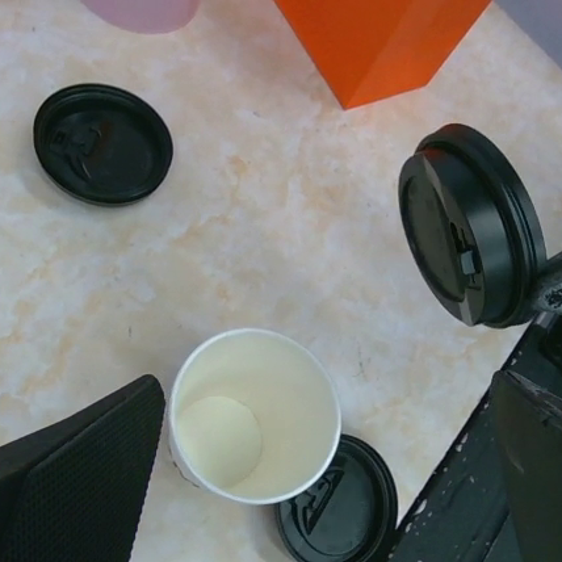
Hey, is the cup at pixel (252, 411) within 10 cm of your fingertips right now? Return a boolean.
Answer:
false
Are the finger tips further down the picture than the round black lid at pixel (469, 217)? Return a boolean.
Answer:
True.
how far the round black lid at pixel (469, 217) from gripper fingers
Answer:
The round black lid at pixel (469, 217) sits 9.8 cm from the gripper's fingertips.
